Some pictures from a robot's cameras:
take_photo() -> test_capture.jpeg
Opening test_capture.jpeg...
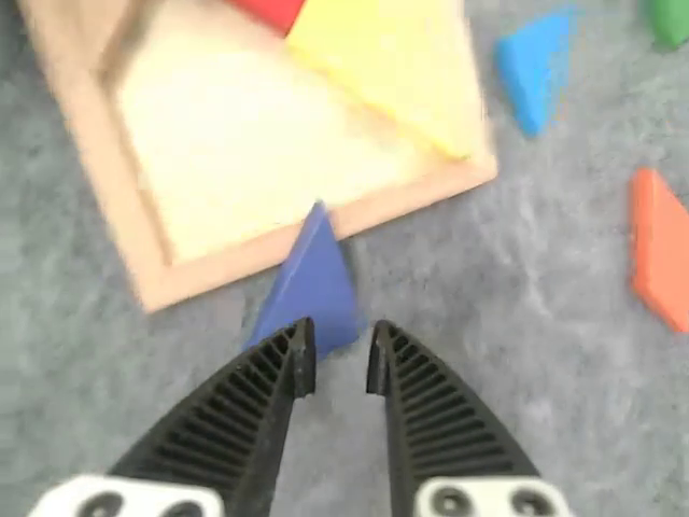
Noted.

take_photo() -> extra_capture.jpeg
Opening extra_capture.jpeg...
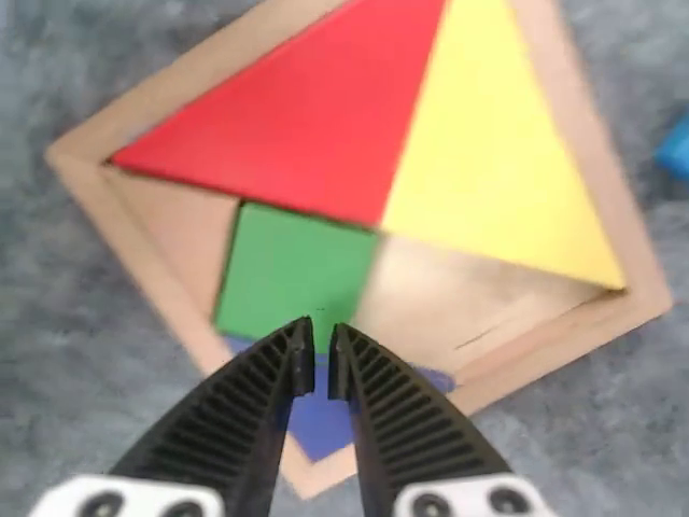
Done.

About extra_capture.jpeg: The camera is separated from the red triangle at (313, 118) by 11.9 cm.
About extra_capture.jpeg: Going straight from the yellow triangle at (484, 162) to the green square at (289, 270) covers 5.7 cm.
